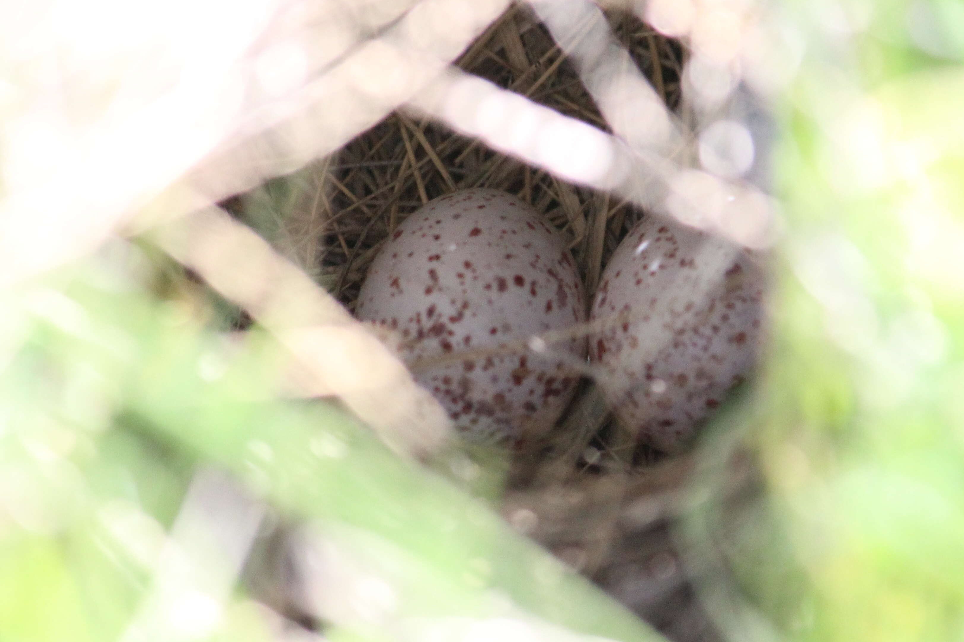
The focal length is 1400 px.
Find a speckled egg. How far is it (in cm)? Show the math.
Position in the image: (482, 313)
Edge pixels: (430, 202), (543, 432)
Apparent span = sqrt((543 - 430)^2 + (432 - 202)^2) = 256 px
Actual span: about 1.8 cm
Distance from the camera = focal length * actual span / apparent span = 1400 * 1.8 / 256 = 9.8 cm
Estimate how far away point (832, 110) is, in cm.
5.5
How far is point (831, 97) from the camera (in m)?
0.06
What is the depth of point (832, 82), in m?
0.06
